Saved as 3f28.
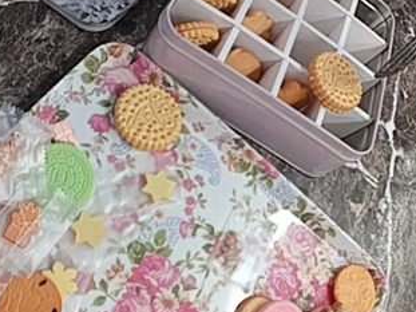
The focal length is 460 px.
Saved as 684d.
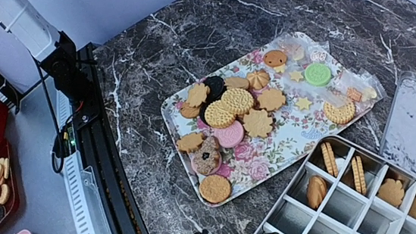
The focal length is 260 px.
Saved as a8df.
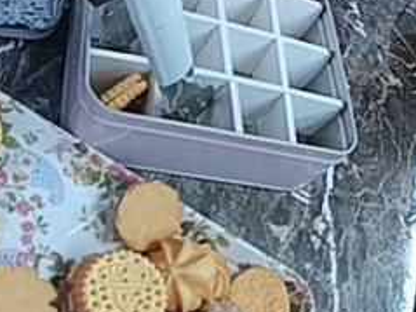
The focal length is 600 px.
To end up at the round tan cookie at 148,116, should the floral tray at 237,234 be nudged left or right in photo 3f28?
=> left
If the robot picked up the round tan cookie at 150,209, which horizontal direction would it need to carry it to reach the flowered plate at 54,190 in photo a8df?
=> left
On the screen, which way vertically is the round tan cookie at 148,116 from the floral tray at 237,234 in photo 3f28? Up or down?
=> up
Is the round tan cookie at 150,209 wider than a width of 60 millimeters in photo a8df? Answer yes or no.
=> no
